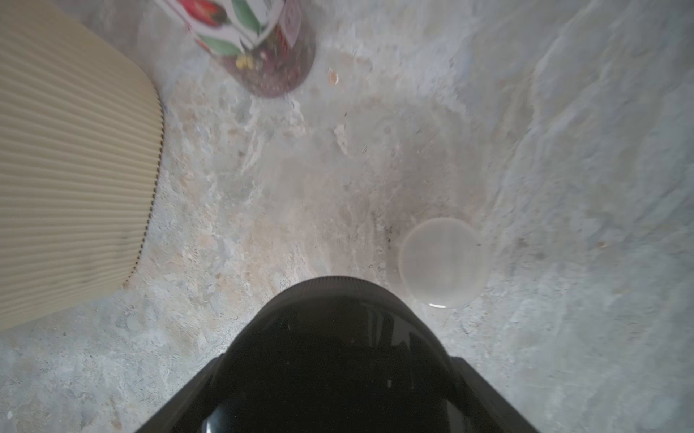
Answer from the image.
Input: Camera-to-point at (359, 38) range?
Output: 17.3 centimetres, roughly.
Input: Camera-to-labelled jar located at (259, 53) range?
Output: Close to 13.7 centimetres.
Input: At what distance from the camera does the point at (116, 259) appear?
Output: Roughly 19.1 centimetres.
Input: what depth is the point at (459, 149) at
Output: Maybe 16.3 centimetres.
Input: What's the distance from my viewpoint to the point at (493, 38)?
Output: 15.7 centimetres or so.
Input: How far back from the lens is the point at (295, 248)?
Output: Maybe 18.8 centimetres.
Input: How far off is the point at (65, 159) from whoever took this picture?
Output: Looks like 14.3 centimetres.
